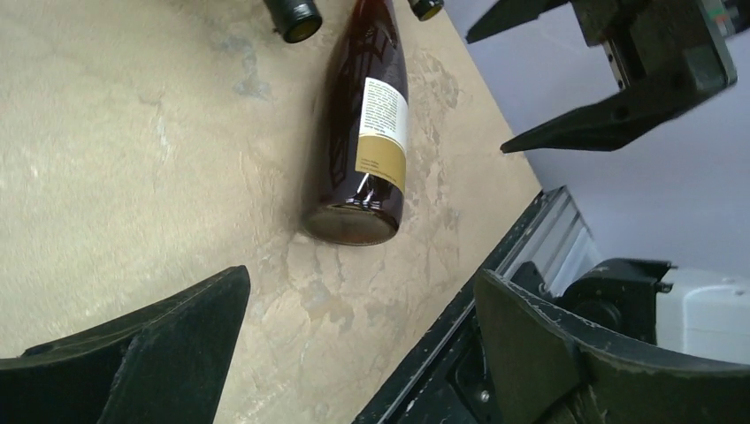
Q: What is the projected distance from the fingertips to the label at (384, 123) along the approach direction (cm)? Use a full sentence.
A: The axial distance from the jaws to the label at (384, 123) is 14.3 cm.
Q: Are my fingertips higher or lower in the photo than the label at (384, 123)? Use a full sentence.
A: In the photo, the fingertips appear lower than the label at (384, 123).
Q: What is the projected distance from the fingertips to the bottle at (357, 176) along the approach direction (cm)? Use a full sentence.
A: The axial distance from the jaws to the bottle at (357, 176) is 9.9 cm.
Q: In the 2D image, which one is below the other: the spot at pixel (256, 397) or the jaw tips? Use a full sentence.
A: The spot at pixel (256, 397) appears below the jaw tips in the 2D image.
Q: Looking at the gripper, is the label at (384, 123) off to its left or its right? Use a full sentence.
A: To bring the tool in line with the label at (384, 123), nudge it right.
